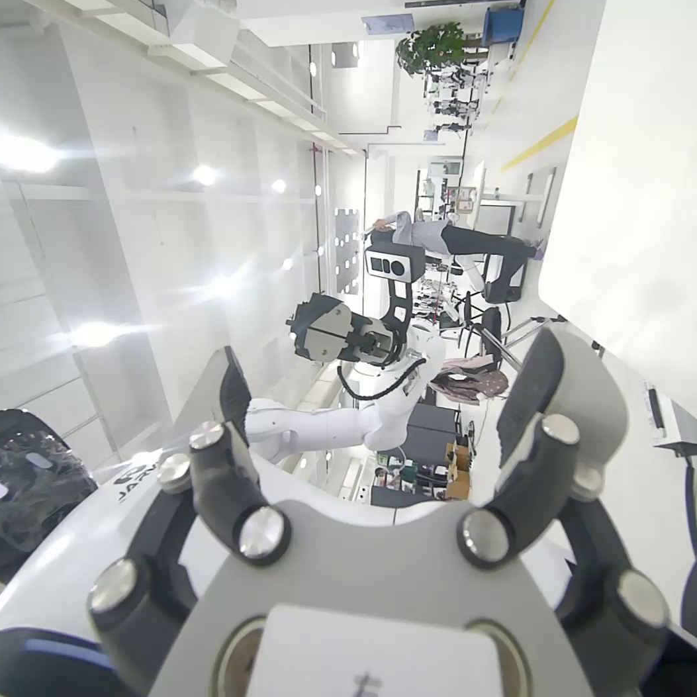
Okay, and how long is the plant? The estimate for the length of the plant is 1.07 m.
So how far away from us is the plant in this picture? The distance from the camera to the plant is 4.54 m.
